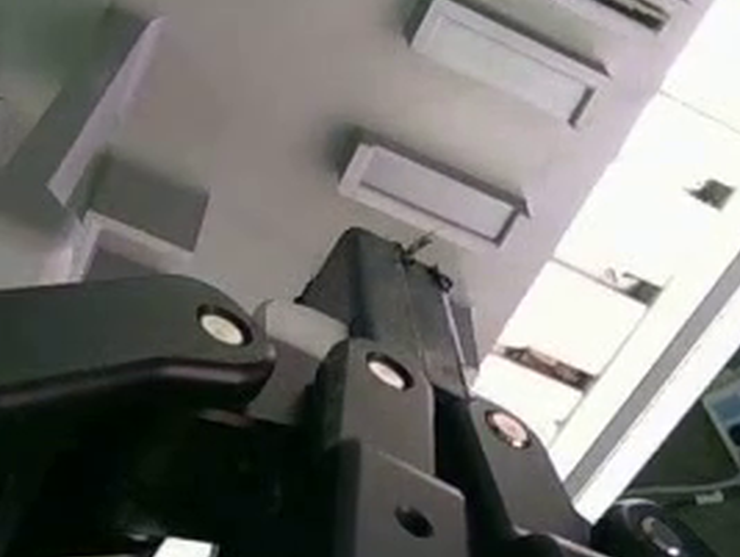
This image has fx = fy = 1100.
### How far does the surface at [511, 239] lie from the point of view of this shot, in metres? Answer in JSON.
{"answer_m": 0.343}

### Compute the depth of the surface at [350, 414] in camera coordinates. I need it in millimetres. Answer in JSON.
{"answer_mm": 108}

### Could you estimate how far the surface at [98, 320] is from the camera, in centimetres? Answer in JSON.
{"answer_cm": 10.3}

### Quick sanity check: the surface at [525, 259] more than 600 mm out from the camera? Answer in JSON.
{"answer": false}

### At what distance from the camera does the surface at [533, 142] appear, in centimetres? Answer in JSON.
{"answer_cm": 34.0}

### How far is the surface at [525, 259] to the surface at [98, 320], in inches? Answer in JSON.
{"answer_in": 10.5}

